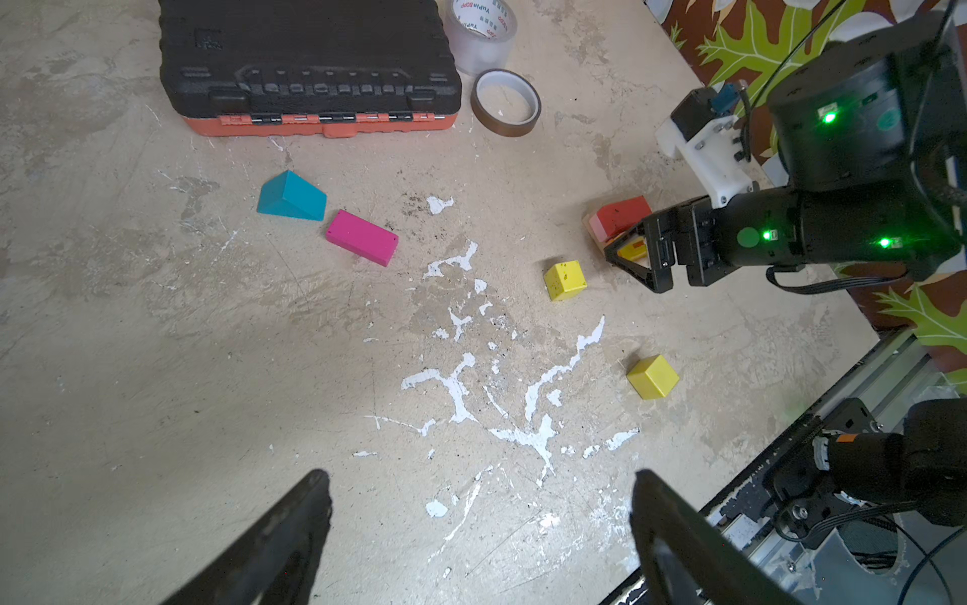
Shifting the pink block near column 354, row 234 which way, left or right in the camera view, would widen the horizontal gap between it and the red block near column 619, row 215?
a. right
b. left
b. left
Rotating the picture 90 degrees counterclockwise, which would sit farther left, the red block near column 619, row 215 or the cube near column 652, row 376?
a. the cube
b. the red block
b. the red block
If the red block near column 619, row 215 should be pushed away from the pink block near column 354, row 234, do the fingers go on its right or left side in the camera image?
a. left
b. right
a. left
